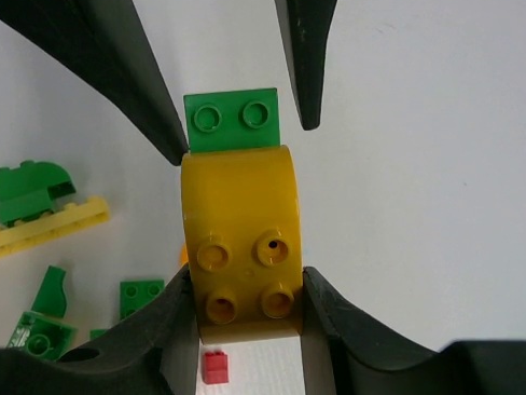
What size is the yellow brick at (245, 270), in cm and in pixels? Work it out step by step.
Real size ≈ 5.8 cm
Opposite edges: (235, 151), (251, 339)
Size in the image = sqrt((251 - 235)^2 + (339 - 151)^2) = 189 px
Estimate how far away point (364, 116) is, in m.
0.403
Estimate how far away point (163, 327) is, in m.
0.090
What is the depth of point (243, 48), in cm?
38.7
